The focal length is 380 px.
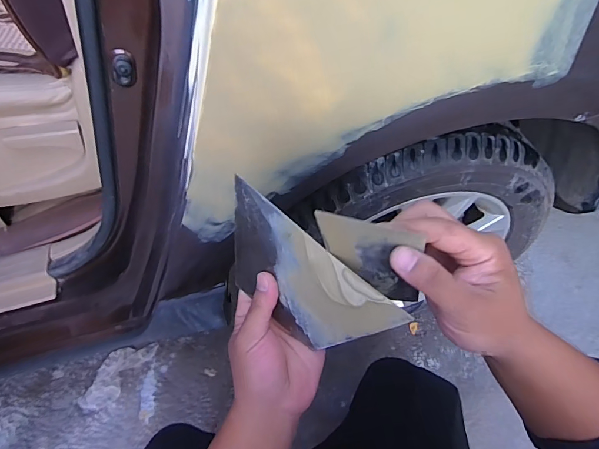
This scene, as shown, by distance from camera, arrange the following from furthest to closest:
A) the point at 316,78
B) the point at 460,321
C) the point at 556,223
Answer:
the point at 556,223 → the point at 316,78 → the point at 460,321

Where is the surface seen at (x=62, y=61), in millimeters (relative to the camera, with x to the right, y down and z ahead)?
(-349, -241, 555)

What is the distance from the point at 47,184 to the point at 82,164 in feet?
0.290

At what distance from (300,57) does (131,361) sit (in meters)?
0.970

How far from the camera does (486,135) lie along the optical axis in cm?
58.5

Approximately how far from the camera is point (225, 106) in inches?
14.81

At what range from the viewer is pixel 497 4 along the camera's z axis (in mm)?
362

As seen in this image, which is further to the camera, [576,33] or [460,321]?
[576,33]

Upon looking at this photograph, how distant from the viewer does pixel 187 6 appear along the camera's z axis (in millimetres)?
334

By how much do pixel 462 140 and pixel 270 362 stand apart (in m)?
0.444

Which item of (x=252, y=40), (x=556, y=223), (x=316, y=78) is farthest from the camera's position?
(x=556, y=223)

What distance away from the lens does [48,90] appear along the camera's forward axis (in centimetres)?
60.9

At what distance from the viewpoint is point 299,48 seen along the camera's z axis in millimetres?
346

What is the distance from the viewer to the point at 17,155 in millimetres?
645

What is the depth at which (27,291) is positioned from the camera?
69.0 centimetres

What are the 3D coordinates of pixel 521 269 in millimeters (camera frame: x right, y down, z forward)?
(656, 133, 1114)

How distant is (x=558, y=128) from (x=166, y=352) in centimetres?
106.3

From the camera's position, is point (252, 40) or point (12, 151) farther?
point (12, 151)

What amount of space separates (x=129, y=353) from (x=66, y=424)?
8.31 inches

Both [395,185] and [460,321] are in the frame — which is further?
[395,185]

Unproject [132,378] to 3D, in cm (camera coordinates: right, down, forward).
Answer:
(-44.3, 40.9, 99.5)

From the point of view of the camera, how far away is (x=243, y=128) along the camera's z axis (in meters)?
0.399

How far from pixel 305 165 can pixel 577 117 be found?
1.222ft
